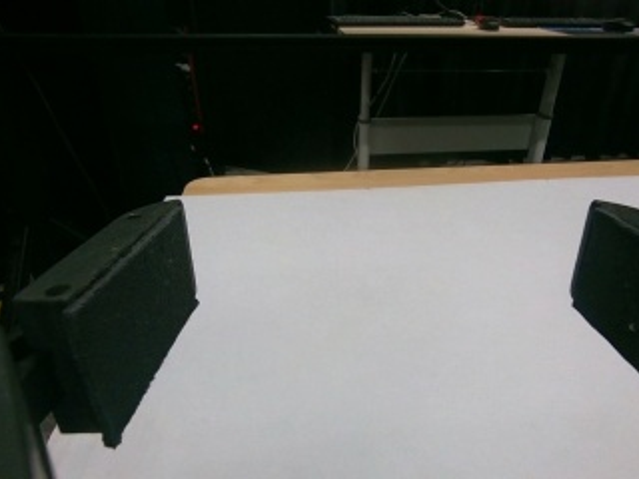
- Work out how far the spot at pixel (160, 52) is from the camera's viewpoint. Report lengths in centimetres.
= 103.4
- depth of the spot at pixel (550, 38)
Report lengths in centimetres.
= 106.7
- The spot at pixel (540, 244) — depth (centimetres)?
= 35.5
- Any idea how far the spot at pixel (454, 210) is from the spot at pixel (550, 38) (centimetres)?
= 93.8
